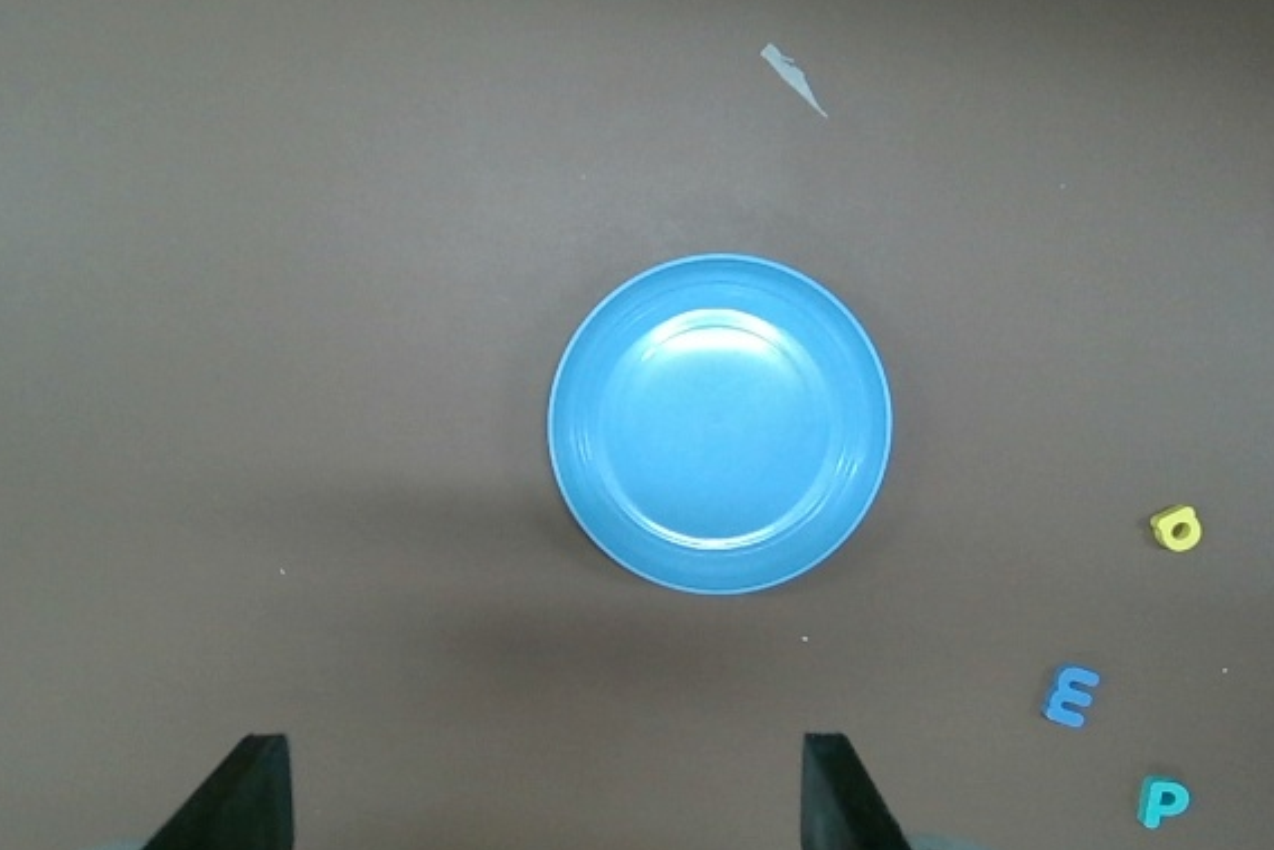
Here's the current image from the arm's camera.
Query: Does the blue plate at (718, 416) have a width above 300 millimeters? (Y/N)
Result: N.
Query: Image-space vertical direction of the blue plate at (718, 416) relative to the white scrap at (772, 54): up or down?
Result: Down.
